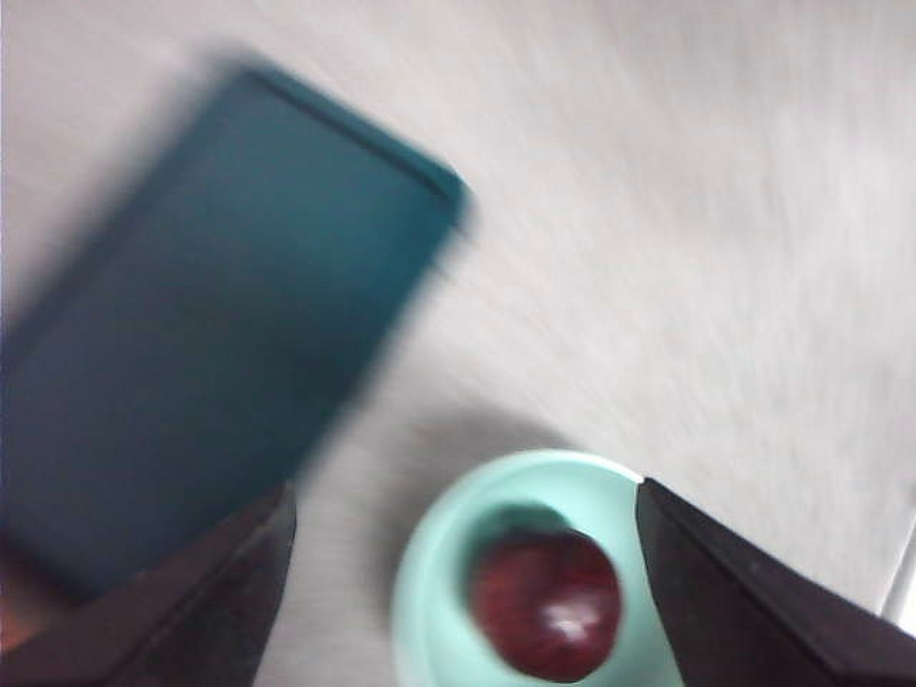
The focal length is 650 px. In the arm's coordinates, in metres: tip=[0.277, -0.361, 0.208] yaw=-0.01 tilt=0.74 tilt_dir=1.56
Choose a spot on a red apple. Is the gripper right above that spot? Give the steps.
Red apple: at (546, 590)
Where the gripper would land: (474, 558)
Error right in the image ~ 0.026 m
Error up in the image ~ -0.014 m
Image right, in the arm's axes = (cos(yaw), sin(yaw)) = (cos(-0.01), sin(-0.01)) = (1.000, -0.010)
Image up, in the arm's axes = (-sin(yaw), cos(yaw)) = (0.010, 1.000)
Move = error right * image right + error up * image up = 0.026 * (1.000, -0.010) + (-0.014) * (0.010, 1.000) = (0.026, -0.014) m
New position = tip + move = (0.277, -0.361) + (0.026, -0.014) = (0.303, -0.375) m
Length of the move = sqrt(0.026**2 + (-0.014)**2) = 0.030 m
Lined up (within 0.02 m)? 0.030 >= 0.02, so no
